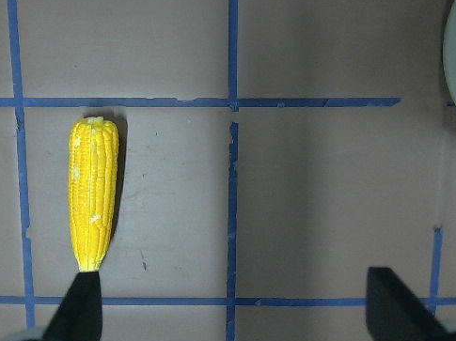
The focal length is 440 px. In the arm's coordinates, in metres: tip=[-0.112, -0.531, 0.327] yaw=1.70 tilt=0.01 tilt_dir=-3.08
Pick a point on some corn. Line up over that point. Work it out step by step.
Corn: pixel (94, 135)
Going straight down, the gripper lands at: (209, 145)
Offset right in the image ≈ -0.117 m
Offset up in the image ≈ 0.020 m
Image right, in the arm's axes = (cos(yaw), sin(yaw)) = (cos(1.70), sin(1.70)) = (-0.129, 0.992)
Image up, in the arm's axes = (-sin(yaw), cos(yaw)) = (-0.992, -0.129)
Move = offset right · image right + offset up · image up = -0.117 · (-0.129, 0.992) + 0.020 · (-0.992, -0.129) = (-0.005, -0.119) m
Target = tip + move = (-0.112, -0.531) + (-0.005, -0.119) = (-0.117, -0.650) m
Distance to move = √((-0.005)² + (-0.119)²) = 0.119 m
Lined up to begin with (within 0.02 m)? 0.119 ≥ 0.02, so no
